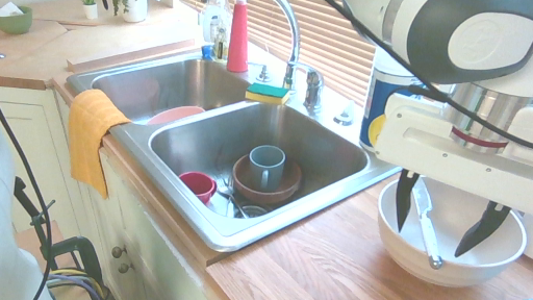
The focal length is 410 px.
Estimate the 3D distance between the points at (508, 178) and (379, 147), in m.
0.13
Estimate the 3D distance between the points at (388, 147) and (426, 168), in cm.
4.7
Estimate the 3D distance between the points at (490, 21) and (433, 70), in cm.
5.0
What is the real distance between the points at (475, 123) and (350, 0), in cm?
17.3
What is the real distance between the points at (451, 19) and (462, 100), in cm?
11.8
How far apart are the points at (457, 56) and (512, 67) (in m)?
0.05
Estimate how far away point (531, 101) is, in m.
0.36
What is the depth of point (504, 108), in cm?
37.5
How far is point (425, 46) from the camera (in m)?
0.33
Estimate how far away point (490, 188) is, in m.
0.44
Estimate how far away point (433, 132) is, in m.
0.45
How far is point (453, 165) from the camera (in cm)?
44.9
